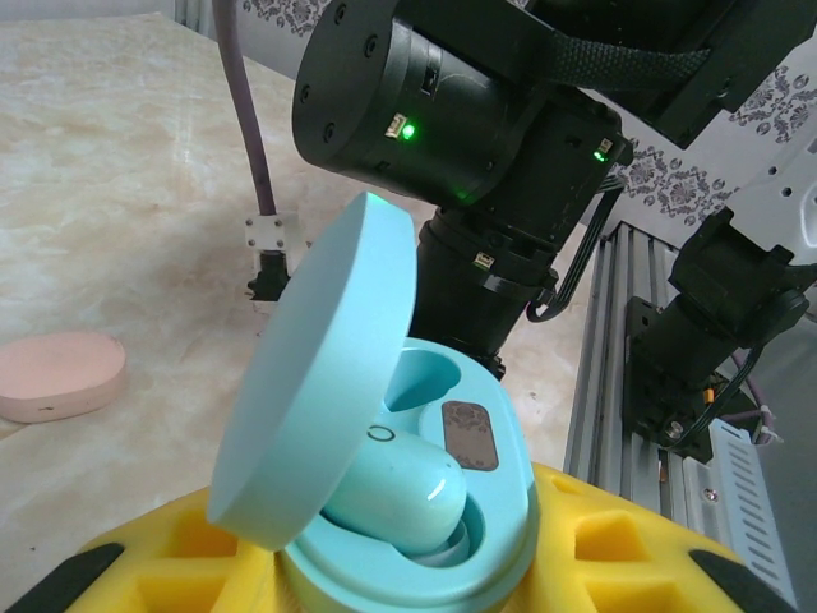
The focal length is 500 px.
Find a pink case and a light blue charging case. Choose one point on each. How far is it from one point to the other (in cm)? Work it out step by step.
Pink case: at (58, 377), depth: about 23.8 cm
Light blue charging case: at (492, 512), depth: about 7.2 cm
Difference across the image: about 17.7 cm
Depth difference = 23.8 - 7.2 = 16.6 cm
Total distance = sqrt(difference across the image^2 + depth difference^2) = sqrt(17.7^2 + 16.6^2) = 24.3 cm
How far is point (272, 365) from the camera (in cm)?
6.9
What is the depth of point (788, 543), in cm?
34.5
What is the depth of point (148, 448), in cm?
25.1
